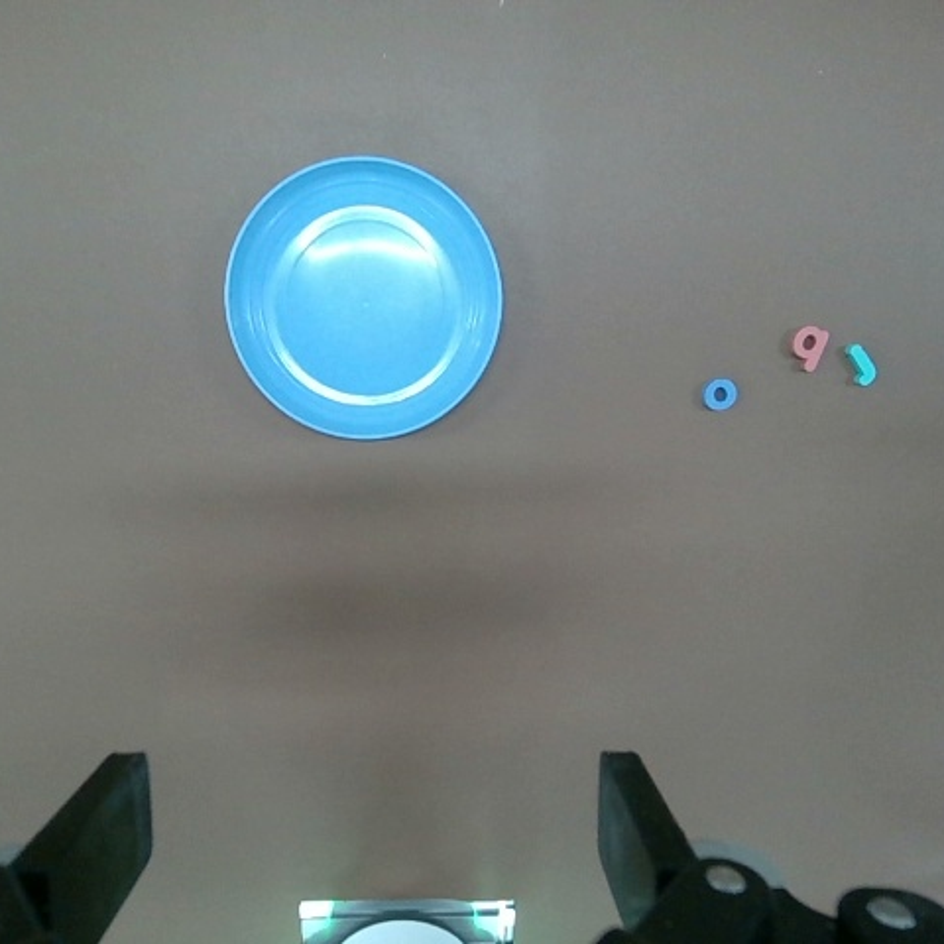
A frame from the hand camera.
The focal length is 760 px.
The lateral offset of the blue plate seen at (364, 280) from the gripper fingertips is 1.4 inches left.
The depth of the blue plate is 21.9 inches.
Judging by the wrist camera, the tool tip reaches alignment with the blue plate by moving up.
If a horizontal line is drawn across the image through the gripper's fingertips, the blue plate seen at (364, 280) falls above it.
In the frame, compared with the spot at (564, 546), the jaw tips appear lower.
